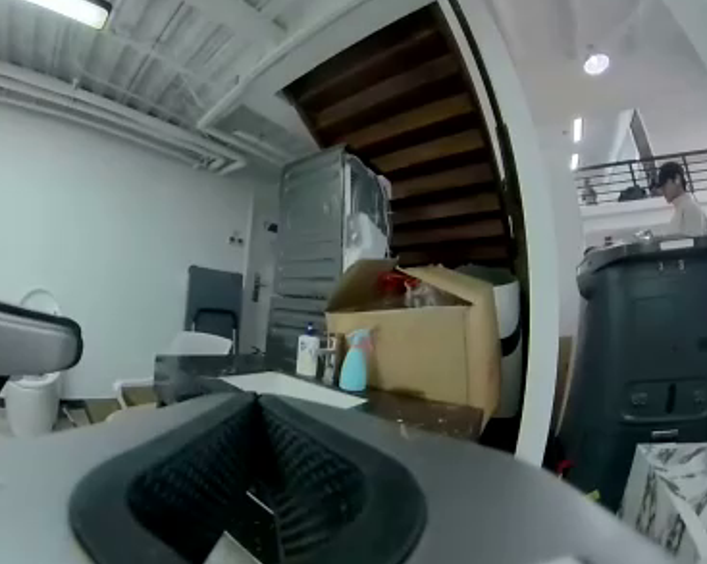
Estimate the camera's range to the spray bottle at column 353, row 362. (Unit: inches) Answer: Maybe 37.9 in.
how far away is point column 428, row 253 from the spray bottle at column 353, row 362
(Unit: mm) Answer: About 2161 mm apart.
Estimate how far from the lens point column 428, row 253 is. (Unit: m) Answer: Estimated at 2.925 m.
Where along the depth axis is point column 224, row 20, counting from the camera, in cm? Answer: Its depth is about 118.4 cm.
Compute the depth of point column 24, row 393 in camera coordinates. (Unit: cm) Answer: Its depth is about 101.1 cm.
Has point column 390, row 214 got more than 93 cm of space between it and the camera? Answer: Yep.
